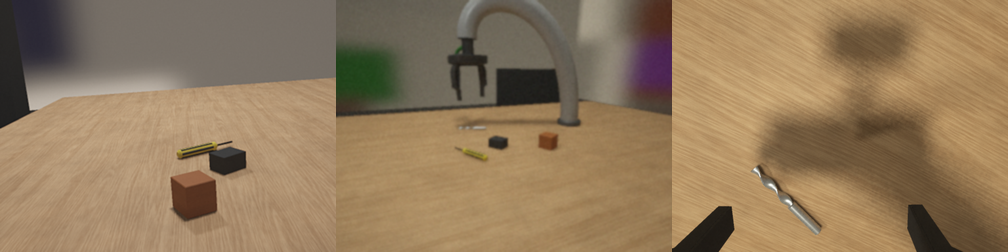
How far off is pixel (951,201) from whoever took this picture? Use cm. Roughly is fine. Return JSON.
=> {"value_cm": 26}
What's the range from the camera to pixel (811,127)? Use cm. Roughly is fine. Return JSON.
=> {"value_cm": 24}
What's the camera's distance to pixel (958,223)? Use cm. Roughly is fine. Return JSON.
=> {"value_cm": 26}
